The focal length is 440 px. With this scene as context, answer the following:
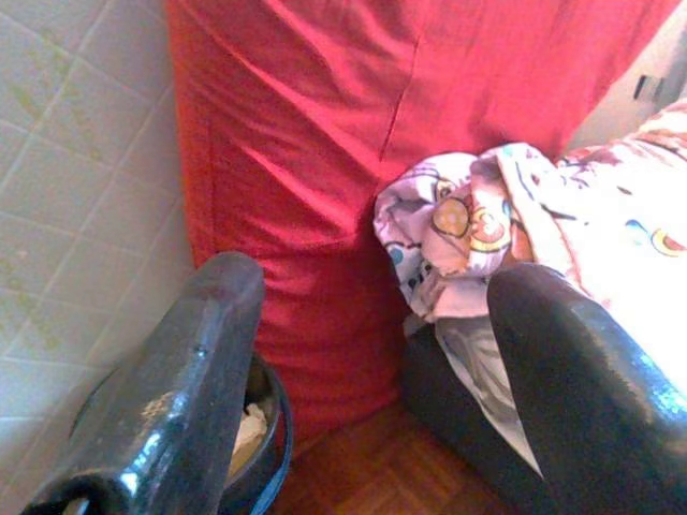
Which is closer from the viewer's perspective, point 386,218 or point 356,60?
point 356,60

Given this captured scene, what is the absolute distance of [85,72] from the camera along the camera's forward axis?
21.19 inches

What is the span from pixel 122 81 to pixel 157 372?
0.621m

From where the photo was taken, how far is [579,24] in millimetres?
703

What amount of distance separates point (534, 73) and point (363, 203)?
37.2 cm

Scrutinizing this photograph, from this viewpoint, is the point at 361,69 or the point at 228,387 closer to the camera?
the point at 228,387

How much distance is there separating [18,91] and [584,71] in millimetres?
909

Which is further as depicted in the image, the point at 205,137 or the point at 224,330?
the point at 205,137

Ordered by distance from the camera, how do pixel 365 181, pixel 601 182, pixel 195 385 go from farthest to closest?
1. pixel 601 182
2. pixel 365 181
3. pixel 195 385

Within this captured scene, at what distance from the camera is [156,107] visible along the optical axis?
1.983 ft

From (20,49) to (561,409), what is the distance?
639mm

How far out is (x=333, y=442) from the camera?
2.898 feet

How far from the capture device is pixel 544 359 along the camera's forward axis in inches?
3.08

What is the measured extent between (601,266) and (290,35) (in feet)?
1.634

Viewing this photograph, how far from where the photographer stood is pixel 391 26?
498 mm

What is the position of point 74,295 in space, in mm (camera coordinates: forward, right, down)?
(654, -406, 57)

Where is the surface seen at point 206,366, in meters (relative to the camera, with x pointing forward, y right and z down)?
(0.063, -0.020, 0.016)

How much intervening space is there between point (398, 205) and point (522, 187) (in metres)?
0.195

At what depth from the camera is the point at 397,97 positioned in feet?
1.903

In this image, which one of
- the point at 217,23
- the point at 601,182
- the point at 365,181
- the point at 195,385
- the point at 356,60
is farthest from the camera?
the point at 601,182

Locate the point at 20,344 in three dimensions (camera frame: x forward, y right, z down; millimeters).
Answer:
(639, -475, 128)

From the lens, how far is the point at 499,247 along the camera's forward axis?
601 mm

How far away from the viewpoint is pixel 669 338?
53.4 cm
